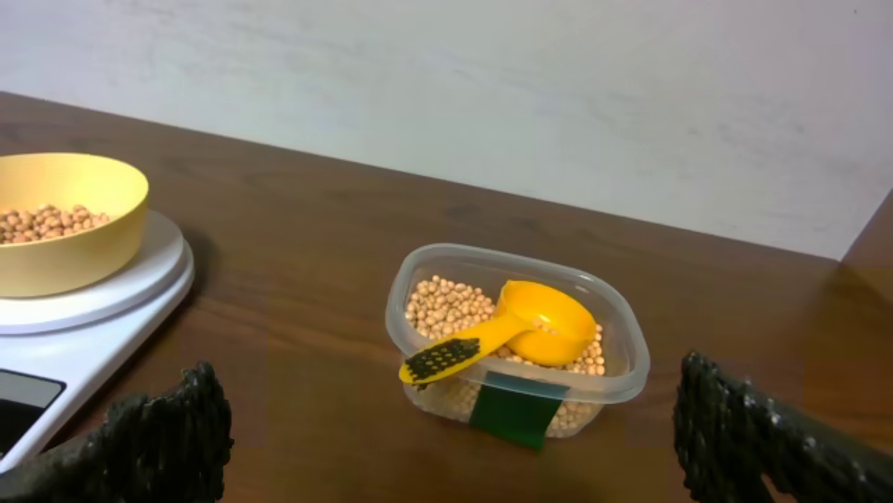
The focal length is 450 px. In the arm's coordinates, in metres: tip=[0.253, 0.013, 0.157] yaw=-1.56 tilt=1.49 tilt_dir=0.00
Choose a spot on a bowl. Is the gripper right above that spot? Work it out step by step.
Bowl: pixel (63, 217)
Going straight down, the gripper lands: below the picture
Gap right in the picture ≈ -0.252 m
Gap up in the picture ≈ 0.213 m
Picture right, in the arm's axes = (cos(yaw), sin(yaw)) = (cos(-1.56), sin(-1.56)) = (0.011, -1.000)
Picture up, in the arm's axes = (-sin(yaw), cos(yaw)) = (1.000, 0.011)
Move = gap right · picture right + gap up · picture up = -0.252 · (0.011, -1.000) + 0.213 · (1.000, 0.011) = (0.210, 0.254) m
Goal = tip + move = (0.253, 0.013) + (0.210, 0.254) = (0.463, 0.267) m
Distance to move = √(0.210² + 0.254²) = 0.330 m
Lined up (within 0.02 m)? 0.330 ≥ 0.02, so no
